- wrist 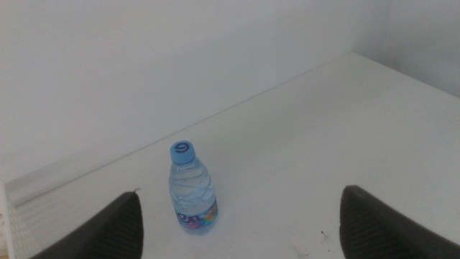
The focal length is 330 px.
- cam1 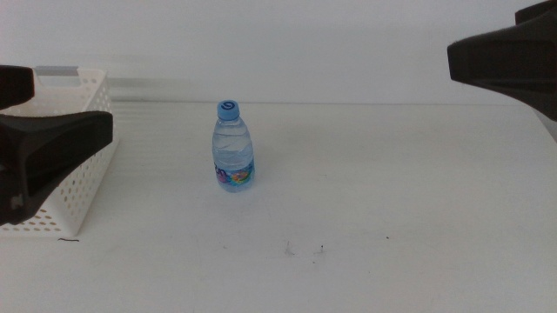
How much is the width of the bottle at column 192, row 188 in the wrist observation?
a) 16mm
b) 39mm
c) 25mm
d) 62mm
d
